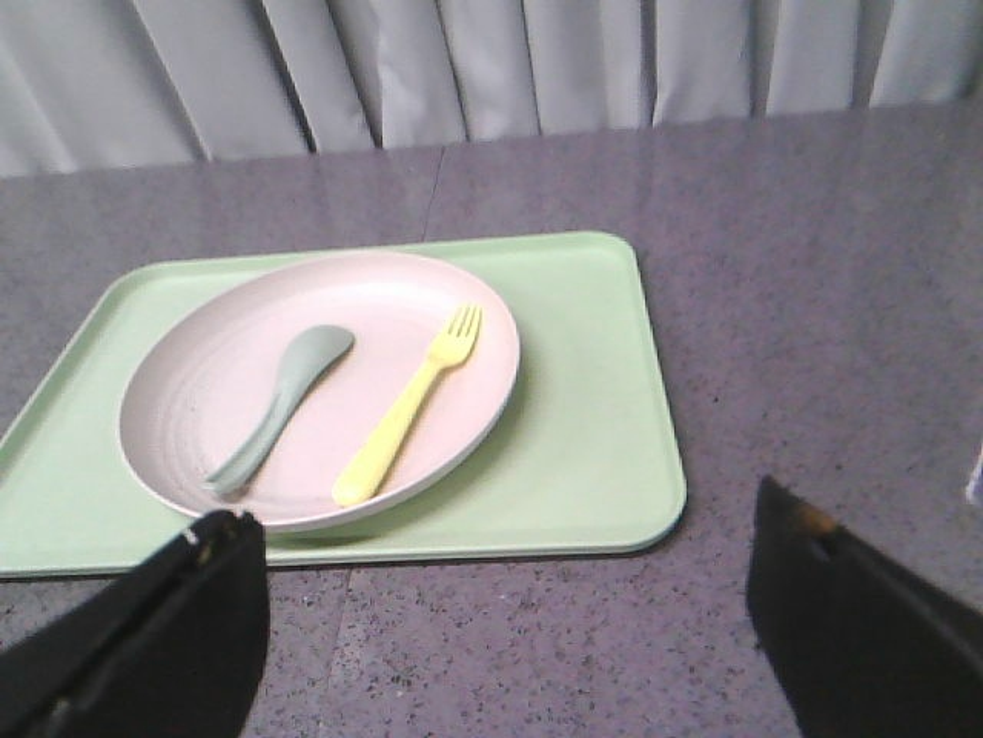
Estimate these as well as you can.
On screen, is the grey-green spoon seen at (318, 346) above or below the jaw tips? Above
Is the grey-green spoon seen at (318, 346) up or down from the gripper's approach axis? Down
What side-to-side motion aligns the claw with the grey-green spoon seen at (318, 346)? 10.9 cm left
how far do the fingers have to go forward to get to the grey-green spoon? Approximately 33.7 cm
